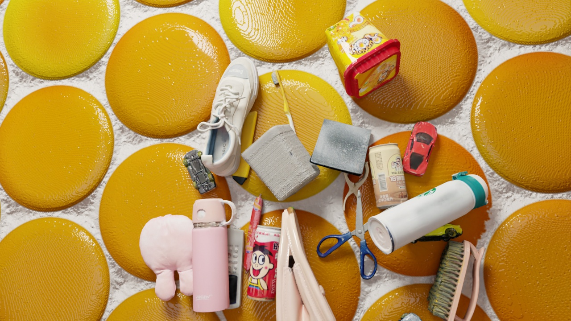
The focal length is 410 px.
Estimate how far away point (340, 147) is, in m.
0.76
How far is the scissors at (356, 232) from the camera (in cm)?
75.1
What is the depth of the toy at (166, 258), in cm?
78.3
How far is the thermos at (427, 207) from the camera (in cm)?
71.3
